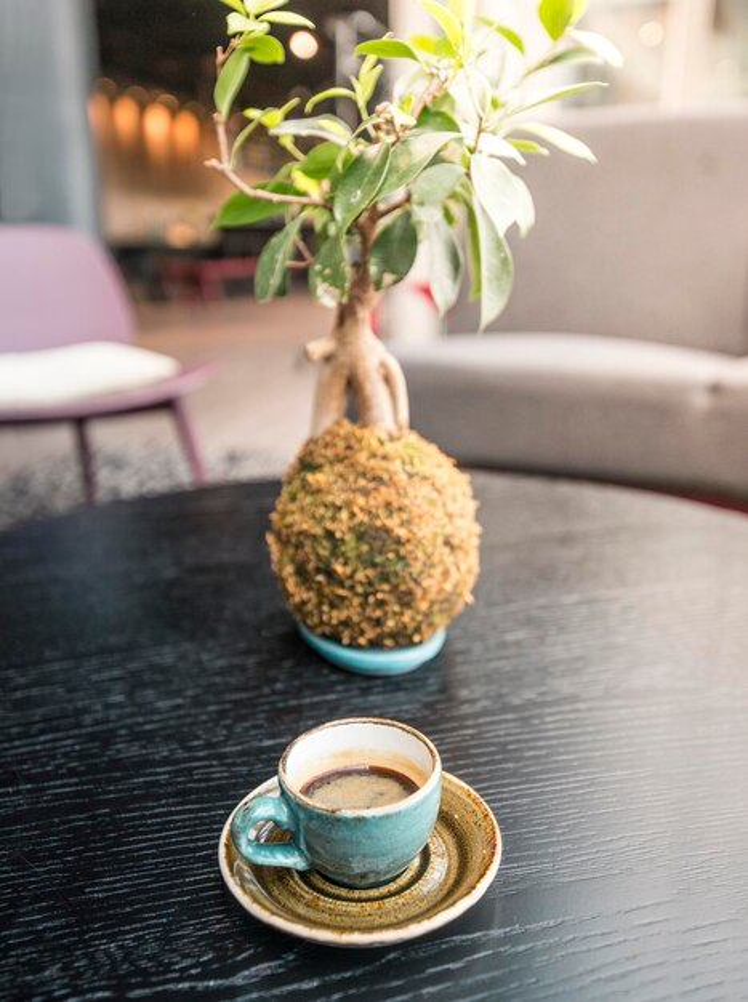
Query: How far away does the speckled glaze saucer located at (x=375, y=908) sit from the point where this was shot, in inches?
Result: I'd say 19.4 in.
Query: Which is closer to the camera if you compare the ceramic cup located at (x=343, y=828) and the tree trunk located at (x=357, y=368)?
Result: the ceramic cup
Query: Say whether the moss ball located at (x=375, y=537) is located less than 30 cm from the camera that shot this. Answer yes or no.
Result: no
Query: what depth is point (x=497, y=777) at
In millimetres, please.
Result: The camera is 587 mm from point (x=497, y=777).
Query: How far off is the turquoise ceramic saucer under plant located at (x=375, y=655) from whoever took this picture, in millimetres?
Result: The turquoise ceramic saucer under plant located at (x=375, y=655) sits about 660 mm away.
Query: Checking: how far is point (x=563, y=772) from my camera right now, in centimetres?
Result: 59.0 cm.
